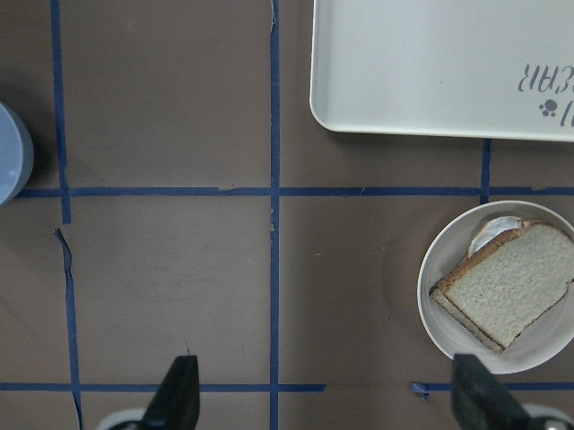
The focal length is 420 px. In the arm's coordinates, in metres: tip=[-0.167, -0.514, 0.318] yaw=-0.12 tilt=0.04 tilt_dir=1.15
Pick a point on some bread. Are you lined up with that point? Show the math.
Bread: at (500, 288)
Going straight down, the gripper lands at: (299, 245)
Offset right in the image ≈ 0.218 m
Offset up in the image ≈ -0.048 m
Image right, in the arm's axes = (cos(yaw), sin(yaw)) = (cos(-0.12), sin(-0.12)) = (0.993, -0.120)
Image up, in the arm's axes = (-sin(yaw), cos(yaw)) = (0.120, 0.993)
Move = offset right × image right + offset up × image up = 0.218 × (0.993, -0.120) + (-0.048) × (0.120, 0.993) = (0.211, -0.074) m
Target = tip + move = (-0.167, -0.514) + (0.211, -0.074) = (0.044, -0.588) m
Length of the move = √(0.211² + (-0.074)²) = 0.224 m
Lined up (within 0.02 m)? 0.224 ≥ 0.02, so no
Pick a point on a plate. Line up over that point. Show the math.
Plate: at (543, 339)
Going straight down, the gripper lands at: (299, 245)
Offset right in the image ≈ 0.285 m
Offset up in the image ≈ -0.119 m
Image right, in the arm's axes = (cos(yaw), sin(yaw)) = (cos(-0.12), sin(-0.12)) = (0.993, -0.120)
Image up, in the arm's axes = (-sin(yaw), cos(yaw)) = (0.120, 0.993)
Move = offset right × image right + offset up × image up = 0.285 × (0.993, -0.120) + (-0.119) × (0.120, 0.993) = (0.269, -0.152) m
Target = tip + move = (-0.167, -0.514) + (0.269, -0.152) = (0.102, -0.666) m
Length of the move = √(0.269² + (-0.152)²) = 0.309 m
Lined up before moving (within 0.02 m)? 0.309 ≥ 0.02, so no
